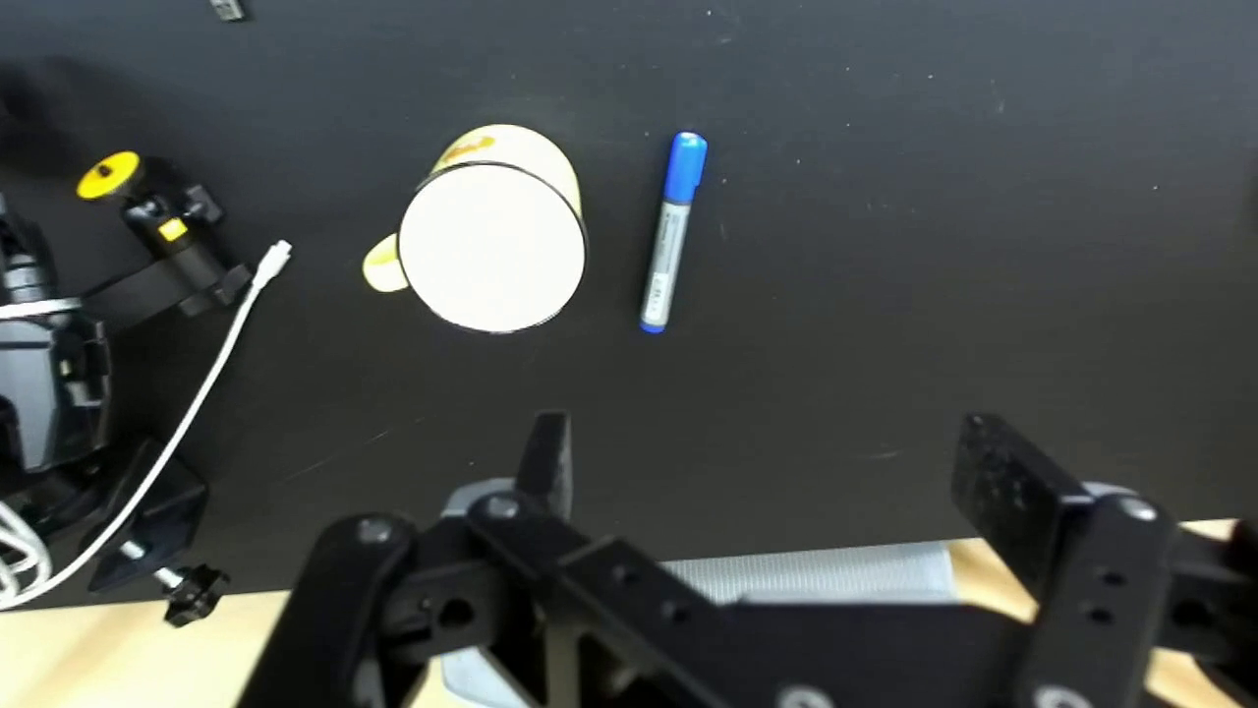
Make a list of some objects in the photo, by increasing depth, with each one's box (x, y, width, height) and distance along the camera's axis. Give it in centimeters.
- blue marker: [640, 132, 68, 201], 41.7 cm
- white cable: [0, 240, 291, 370], 44.4 cm

